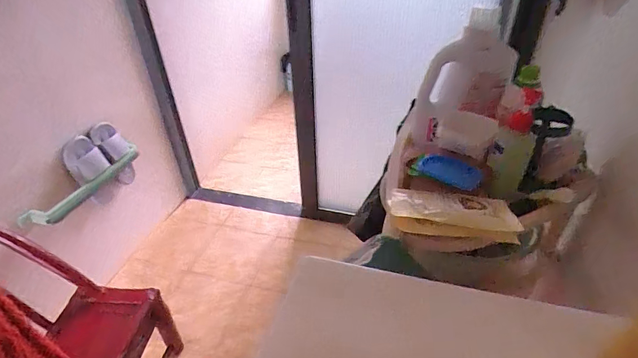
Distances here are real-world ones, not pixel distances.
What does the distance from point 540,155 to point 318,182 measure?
3.740 feet

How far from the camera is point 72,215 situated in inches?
50.70

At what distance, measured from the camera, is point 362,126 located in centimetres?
127.1

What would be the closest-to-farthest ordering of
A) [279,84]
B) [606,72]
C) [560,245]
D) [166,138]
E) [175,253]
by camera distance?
[560,245], [606,72], [175,253], [166,138], [279,84]

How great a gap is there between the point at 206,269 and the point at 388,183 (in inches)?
37.90

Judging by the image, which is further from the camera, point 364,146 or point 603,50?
point 364,146

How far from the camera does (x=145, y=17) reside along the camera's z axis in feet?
4.651

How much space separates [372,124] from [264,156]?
0.814 metres

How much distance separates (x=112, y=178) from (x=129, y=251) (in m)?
0.308

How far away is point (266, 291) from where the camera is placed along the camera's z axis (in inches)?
52.79

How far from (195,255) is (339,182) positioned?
0.685 metres

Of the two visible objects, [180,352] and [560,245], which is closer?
[560,245]

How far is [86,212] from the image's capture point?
4.243ft

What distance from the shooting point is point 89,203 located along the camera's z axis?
4.213ft

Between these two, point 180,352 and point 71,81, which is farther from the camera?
point 71,81

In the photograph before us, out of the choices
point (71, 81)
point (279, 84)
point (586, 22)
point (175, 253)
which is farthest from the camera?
point (279, 84)

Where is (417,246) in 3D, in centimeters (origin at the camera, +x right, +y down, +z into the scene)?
(13.7, 9.4, 49.9)

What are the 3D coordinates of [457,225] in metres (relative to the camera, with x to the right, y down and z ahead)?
(0.186, 0.063, 0.481)

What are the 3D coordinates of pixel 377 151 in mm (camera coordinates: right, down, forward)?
(222, -105, 1345)

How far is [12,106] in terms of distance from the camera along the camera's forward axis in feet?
3.855

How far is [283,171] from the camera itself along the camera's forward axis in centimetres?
182.6

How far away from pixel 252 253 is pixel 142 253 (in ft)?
1.494

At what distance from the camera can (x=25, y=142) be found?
1.185 metres
